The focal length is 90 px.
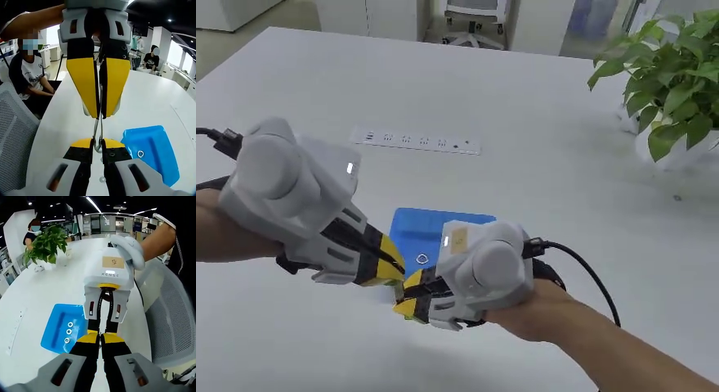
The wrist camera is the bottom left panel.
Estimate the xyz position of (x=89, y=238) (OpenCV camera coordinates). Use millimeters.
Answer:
(-162, -1078, 1446)

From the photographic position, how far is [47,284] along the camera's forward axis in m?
0.48

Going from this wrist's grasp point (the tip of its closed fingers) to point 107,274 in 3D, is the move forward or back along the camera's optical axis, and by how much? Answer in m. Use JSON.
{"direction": "back", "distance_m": 0.023}

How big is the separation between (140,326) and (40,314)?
0.41 meters

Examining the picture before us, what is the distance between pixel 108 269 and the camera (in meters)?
0.09

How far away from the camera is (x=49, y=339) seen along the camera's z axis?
0.22 metres

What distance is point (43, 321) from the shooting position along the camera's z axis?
0.30 m

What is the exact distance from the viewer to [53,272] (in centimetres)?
57.3

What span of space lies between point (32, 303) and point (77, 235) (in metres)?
1.68

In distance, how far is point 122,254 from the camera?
9.7 cm

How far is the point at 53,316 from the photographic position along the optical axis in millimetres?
268

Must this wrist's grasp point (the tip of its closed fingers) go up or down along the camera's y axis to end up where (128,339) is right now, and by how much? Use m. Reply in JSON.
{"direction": "down", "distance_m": 0.085}

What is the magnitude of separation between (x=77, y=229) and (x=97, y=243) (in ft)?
2.40

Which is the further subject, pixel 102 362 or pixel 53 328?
pixel 53 328

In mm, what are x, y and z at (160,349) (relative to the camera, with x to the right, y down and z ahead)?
(200, 179, 177)

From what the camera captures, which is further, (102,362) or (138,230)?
(138,230)

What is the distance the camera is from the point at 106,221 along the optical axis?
4479 millimetres

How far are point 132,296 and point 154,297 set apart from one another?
0.349 feet

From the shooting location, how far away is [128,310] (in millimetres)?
312

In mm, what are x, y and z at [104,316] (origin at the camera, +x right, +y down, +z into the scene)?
(24, 83, 303)

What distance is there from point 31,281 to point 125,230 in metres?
6.30

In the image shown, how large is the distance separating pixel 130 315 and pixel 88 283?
24.7 cm

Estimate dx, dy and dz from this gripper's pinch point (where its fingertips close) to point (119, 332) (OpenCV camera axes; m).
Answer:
(0.065, 0.068, 0.140)

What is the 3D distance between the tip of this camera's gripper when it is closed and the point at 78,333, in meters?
0.18

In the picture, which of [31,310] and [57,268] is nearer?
[31,310]

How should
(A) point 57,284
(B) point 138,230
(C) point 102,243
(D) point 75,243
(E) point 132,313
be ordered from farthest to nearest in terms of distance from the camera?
(B) point 138,230
(D) point 75,243
(C) point 102,243
(A) point 57,284
(E) point 132,313

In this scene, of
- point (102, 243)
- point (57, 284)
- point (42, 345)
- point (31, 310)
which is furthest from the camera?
point (102, 243)
